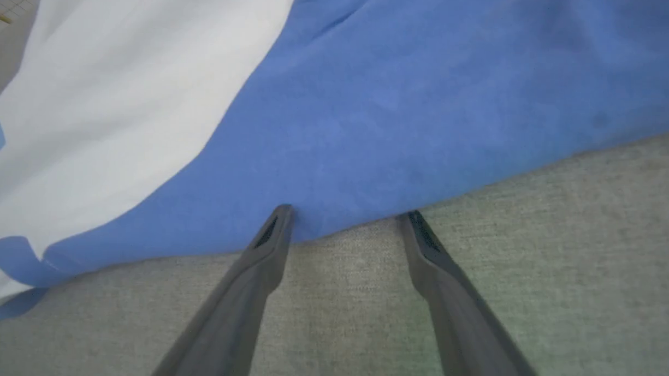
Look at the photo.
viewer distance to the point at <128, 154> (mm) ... 151
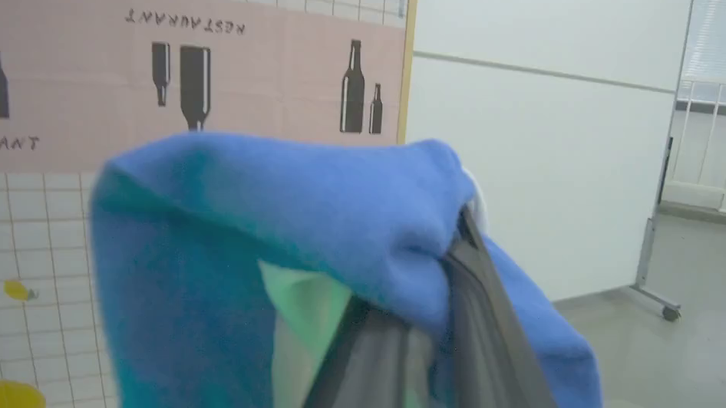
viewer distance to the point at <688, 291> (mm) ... 1554
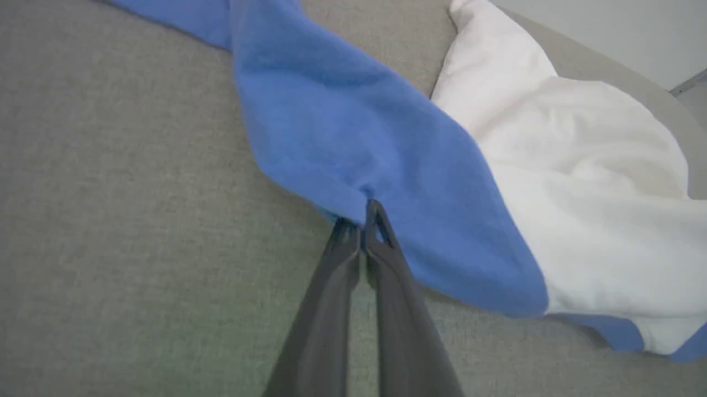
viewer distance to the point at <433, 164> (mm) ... 141
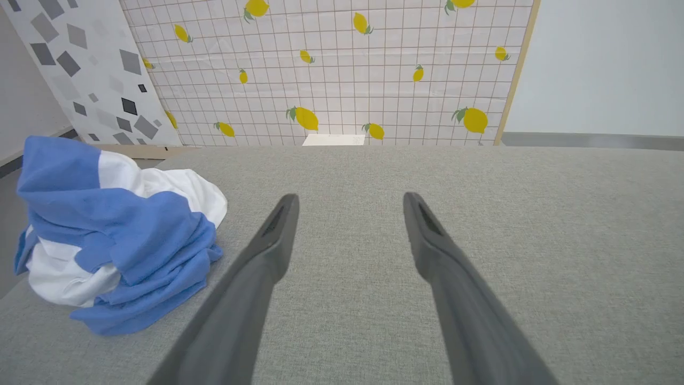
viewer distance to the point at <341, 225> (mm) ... 292
